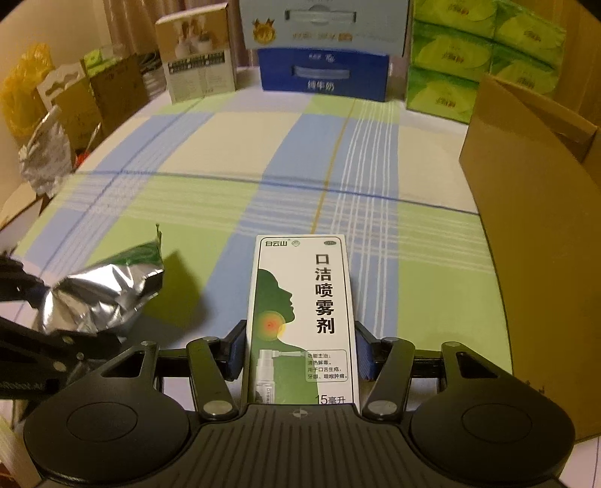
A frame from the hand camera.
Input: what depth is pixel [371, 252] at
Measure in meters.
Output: 0.23 meters from the camera.
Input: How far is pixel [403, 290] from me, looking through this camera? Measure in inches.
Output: 8 inches or so.
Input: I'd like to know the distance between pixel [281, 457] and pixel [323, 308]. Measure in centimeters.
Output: Best guess: 9 centimeters.
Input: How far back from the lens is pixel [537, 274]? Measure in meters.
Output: Estimated at 0.14 meters.
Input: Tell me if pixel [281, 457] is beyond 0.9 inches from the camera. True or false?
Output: true
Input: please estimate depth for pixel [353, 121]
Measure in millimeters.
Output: Approximately 369 millimeters.
